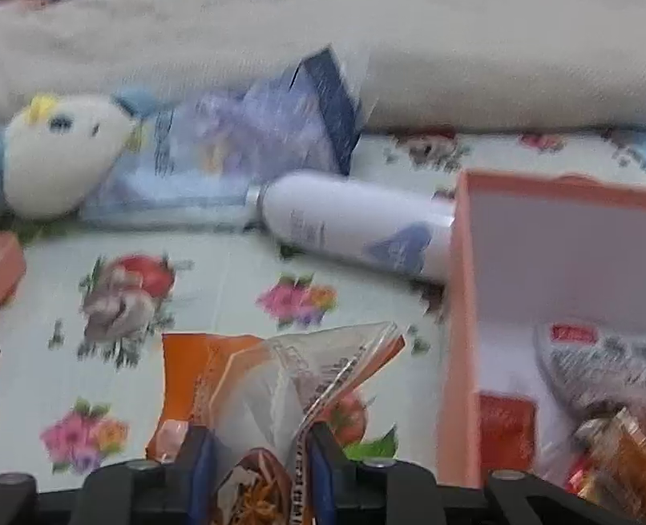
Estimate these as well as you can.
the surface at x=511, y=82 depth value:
0.604 m.
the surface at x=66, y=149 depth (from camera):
0.466 m.
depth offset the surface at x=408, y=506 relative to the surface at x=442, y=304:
-0.345 m.
